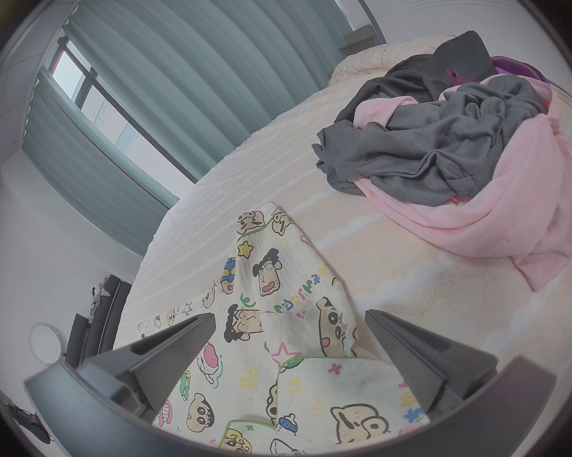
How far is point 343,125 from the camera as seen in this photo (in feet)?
0.724

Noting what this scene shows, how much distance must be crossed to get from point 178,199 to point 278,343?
186.8 cm

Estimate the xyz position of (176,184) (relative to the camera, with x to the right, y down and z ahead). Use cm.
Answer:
(-110.0, -45.0, 145.3)

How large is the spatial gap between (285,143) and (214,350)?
1.671ft

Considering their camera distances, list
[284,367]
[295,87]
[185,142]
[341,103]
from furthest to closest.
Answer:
[185,142] > [295,87] > [341,103] > [284,367]

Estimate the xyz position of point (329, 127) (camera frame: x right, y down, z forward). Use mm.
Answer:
(76, -177, 258)

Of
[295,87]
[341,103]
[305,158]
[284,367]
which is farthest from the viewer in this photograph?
[295,87]

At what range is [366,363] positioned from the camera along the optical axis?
83 mm

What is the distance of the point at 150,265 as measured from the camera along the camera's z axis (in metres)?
0.608

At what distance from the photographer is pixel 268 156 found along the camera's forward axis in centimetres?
47.0

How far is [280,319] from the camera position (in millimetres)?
132

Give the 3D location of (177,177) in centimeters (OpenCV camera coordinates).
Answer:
(-106.0, -50.1, 141.2)

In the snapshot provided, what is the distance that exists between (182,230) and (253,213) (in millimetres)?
449

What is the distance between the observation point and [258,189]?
36.3cm

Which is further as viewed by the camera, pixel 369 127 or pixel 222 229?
pixel 222 229

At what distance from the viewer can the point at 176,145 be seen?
113.8 centimetres

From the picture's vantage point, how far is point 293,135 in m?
0.466

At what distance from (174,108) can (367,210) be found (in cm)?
149.6

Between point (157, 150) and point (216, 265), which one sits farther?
point (157, 150)

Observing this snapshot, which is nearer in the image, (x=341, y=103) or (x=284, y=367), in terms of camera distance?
(x=284, y=367)

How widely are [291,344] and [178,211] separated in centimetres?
99.0

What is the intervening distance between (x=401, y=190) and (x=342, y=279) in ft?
0.326

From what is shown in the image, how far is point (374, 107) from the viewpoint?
158 mm
